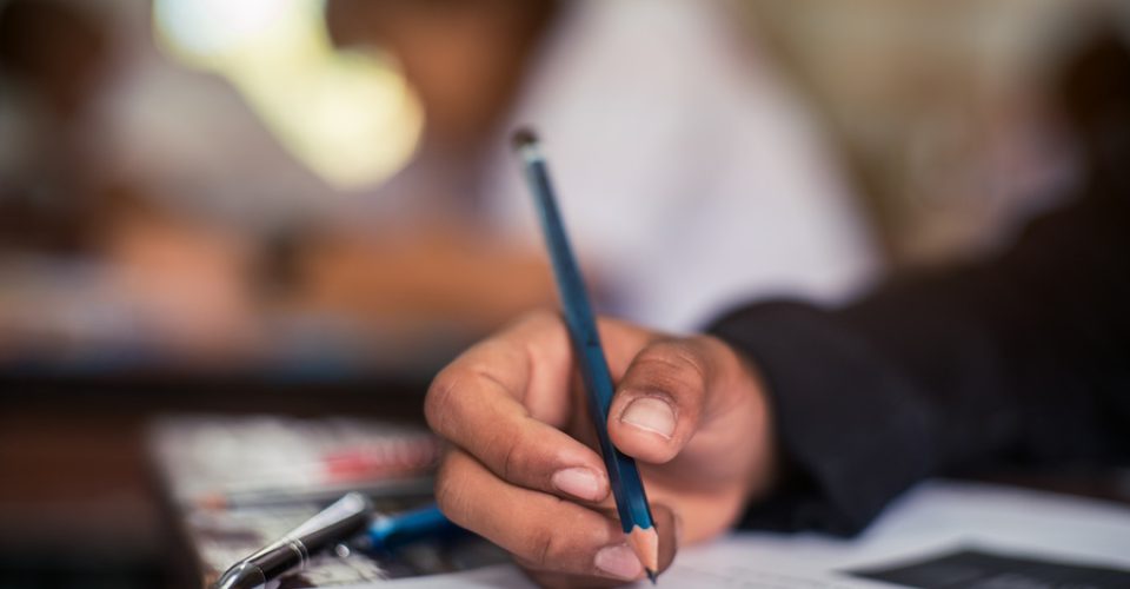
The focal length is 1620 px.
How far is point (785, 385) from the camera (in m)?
0.645
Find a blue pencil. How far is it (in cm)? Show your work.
Pixel: (591, 356)
Edge pixels: (524, 130), (655, 578)
Apparent size = sqrt((655 - 524)^2 + (578 - 130)^2) = 467 px
Physical size ≈ 15.5 cm
Depth = focal length * physical size / apparent size = 1620 * 15.5 / 467 = 53.8 cm
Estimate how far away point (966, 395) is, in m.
0.767
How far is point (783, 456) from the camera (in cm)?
65.9
